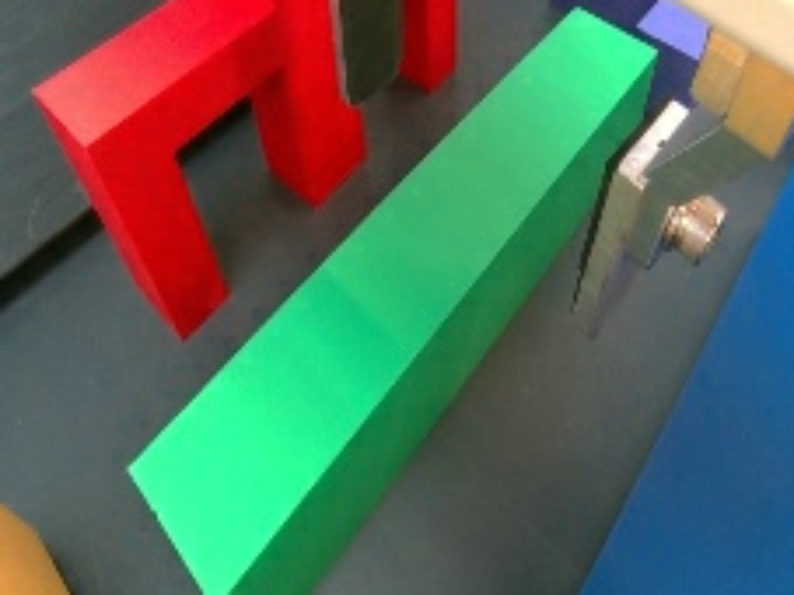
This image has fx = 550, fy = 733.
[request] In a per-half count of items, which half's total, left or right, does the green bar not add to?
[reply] right
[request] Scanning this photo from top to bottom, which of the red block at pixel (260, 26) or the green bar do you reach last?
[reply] the green bar
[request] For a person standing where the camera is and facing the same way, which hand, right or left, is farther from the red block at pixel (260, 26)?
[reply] right
